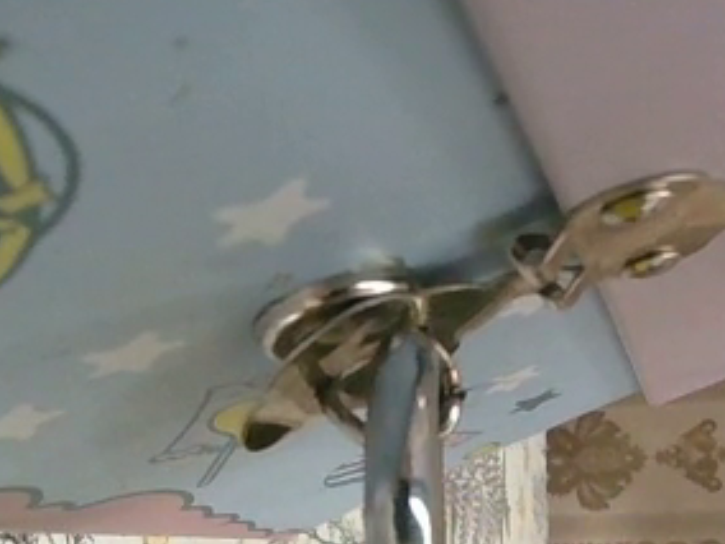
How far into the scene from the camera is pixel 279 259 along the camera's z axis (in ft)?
0.22

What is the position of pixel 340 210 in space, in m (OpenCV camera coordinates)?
(-0.001, -0.004, 0.062)

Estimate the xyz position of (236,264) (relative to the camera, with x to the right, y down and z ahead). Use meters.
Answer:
(-0.008, -0.001, 0.066)

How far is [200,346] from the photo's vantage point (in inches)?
2.98

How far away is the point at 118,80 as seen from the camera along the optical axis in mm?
48

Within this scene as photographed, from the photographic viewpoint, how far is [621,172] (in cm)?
6.4

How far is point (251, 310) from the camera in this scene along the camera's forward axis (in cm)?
7.2

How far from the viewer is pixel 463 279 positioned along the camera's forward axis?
7.5cm

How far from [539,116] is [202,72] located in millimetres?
20

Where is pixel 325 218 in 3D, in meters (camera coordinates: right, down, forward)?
(-0.002, -0.003, 0.063)

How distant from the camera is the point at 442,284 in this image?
0.07 m

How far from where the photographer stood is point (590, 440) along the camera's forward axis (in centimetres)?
67.7

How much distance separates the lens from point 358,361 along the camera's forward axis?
0.08m
